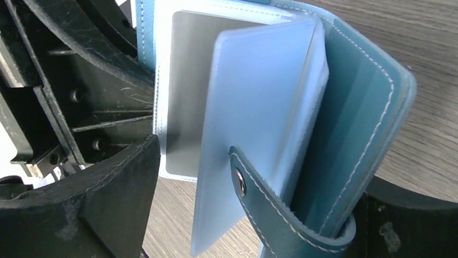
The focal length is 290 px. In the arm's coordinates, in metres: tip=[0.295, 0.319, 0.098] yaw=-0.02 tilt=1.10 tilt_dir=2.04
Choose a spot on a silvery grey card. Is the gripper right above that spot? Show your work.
Silvery grey card: pixel (186, 82)
Where the gripper would land: (306, 136)
Error right in the image ≈ 0.003 m
Error up in the image ≈ 0.028 m
Image right, in the arm's axes = (cos(yaw), sin(yaw)) = (cos(-0.02), sin(-0.02)) = (1.000, -0.020)
Image up, in the arm's axes = (-sin(yaw), cos(yaw)) = (0.020, 1.000)
Move = error right · image right + error up · image up = 0.003 · (1.000, -0.020) + 0.028 · (0.020, 1.000) = (0.004, 0.028) m
New position = tip + move = (0.295, 0.319) + (0.004, 0.028) = (0.299, 0.347) m
Length of the move = √(0.004² + 0.028²) = 0.028 m
Lined up (within 0.02 m)? 0.028 ≥ 0.02, so no
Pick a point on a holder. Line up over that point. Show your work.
Holder: pixel (357, 115)
Where the gripper would land: (306, 136)
Error right in the image ≈ 0.076 m
Error up in the image ≈ 0.014 m
Image right, in the arm's axes = (cos(yaw), sin(yaw)) = (cos(-0.02), sin(-0.02)) = (1.000, -0.020)
Image up, in the arm's axes = (-sin(yaw), cos(yaw)) = (0.020, 1.000)
Move = error right · image right + error up · image up = 0.076 · (1.000, -0.020) + 0.014 · (0.020, 1.000) = (0.076, 0.012) m
New position = tip + move = (0.295, 0.319) + (0.076, 0.012) = (0.371, 0.331) m
Length of the move = √(0.076² + 0.012²) = 0.077 m
Already lined up (within 0.02 m)? 0.077 ≥ 0.02, so no
